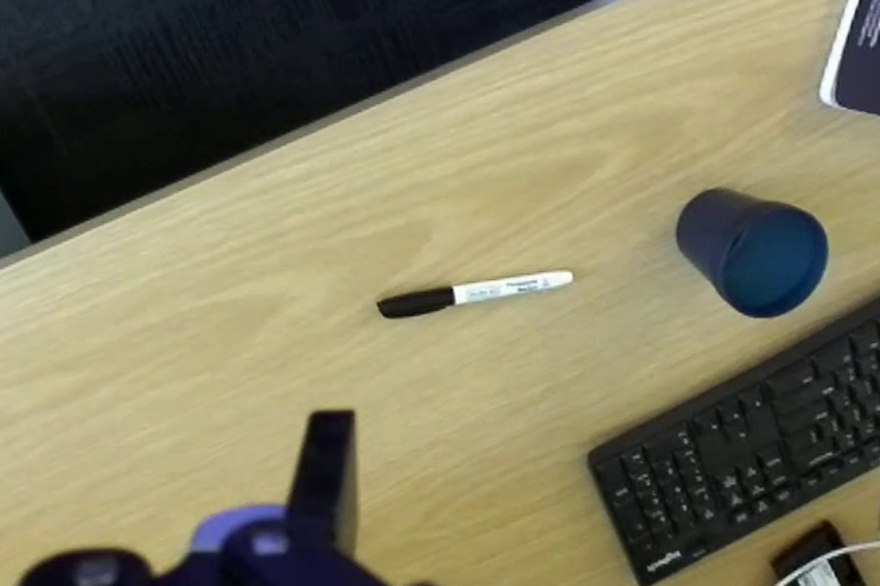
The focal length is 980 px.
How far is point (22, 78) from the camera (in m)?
1.25
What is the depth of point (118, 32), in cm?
124.7
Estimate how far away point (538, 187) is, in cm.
66.6
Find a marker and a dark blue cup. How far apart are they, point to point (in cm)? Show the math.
Marker: pixel (425, 301), depth ≈ 67.6 cm
Dark blue cup: pixel (751, 240), depth ≈ 63.8 cm
Gap across the image ≈ 21.6 cm
Depth gap = 67.6 - 63.8 = 3.8 cm
Straight-line distance = √(gap across the image² + depth gap²) = √(21.6² + 3.8²) = 21.9 cm
